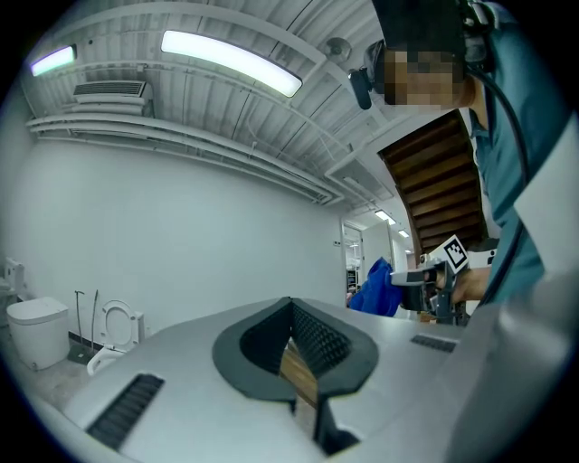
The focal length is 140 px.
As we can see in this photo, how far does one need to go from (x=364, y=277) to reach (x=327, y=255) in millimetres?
1531

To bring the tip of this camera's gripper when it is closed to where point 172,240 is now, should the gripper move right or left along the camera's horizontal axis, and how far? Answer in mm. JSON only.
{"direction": "left", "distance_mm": 1234}

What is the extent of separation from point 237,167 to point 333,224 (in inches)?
80.82

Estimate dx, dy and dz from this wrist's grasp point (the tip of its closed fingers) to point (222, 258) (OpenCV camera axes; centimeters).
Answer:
(-75.6, 24.9, 134.7)

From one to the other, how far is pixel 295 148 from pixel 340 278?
7.919 feet

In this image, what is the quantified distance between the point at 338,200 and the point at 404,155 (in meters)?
1.272

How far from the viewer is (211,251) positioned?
1405mm

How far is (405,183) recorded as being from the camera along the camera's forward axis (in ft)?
5.258

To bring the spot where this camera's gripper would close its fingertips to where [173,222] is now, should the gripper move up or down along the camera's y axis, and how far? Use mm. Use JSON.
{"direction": "up", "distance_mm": 160}

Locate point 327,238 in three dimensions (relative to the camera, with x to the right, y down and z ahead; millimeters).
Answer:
(743, 124, 2511)

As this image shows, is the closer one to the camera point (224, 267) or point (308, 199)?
point (224, 267)

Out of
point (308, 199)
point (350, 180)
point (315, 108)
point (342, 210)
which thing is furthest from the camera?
point (342, 210)

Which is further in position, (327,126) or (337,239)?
(337,239)

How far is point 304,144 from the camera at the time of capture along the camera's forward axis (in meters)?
1.655

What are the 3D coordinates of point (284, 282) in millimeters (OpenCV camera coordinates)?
(-43, 706, 1819)

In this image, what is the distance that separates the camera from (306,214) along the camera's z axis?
2336 mm

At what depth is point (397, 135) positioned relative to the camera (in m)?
1.127

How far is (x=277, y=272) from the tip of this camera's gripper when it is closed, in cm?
176.2

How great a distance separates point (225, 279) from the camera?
1.421 metres

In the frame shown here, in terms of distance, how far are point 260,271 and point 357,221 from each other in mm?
2819

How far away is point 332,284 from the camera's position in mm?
2340

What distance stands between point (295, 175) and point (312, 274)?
61.10 inches

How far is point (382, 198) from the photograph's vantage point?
2.457m

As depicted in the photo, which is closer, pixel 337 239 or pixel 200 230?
pixel 200 230

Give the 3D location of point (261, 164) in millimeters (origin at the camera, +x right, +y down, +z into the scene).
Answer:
(-340, -867, 1623)

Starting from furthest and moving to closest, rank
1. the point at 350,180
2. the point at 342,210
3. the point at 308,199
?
1. the point at 342,210
2. the point at 308,199
3. the point at 350,180

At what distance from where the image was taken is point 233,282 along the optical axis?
1.462 meters
